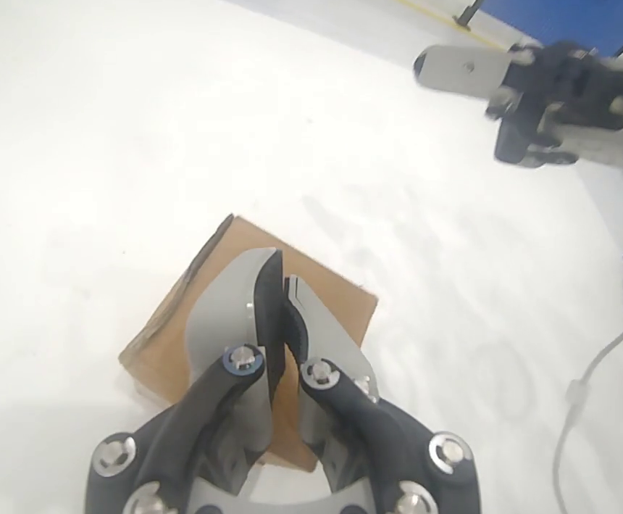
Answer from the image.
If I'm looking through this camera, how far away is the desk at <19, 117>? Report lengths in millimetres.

240 millimetres

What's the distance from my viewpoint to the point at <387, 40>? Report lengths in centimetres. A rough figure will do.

221 centimetres

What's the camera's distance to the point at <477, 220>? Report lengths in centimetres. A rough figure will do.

40 centimetres

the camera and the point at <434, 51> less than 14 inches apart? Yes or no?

yes

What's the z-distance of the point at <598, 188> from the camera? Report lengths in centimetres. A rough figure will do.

235 centimetres

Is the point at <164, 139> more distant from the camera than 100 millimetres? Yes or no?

yes

